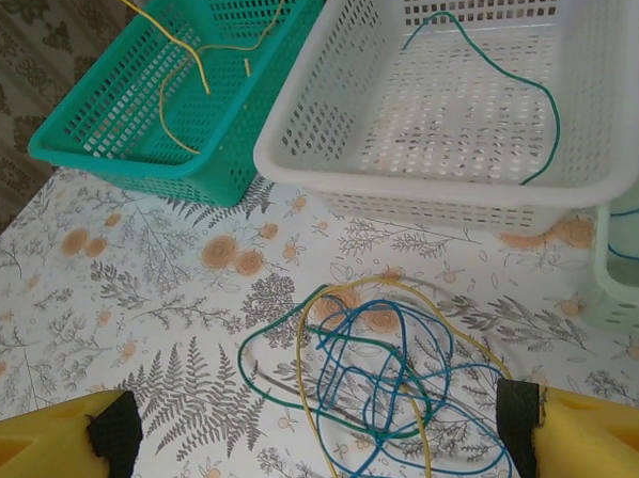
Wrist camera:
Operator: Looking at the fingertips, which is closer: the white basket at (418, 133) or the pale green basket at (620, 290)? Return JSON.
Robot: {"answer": "pale green basket"}
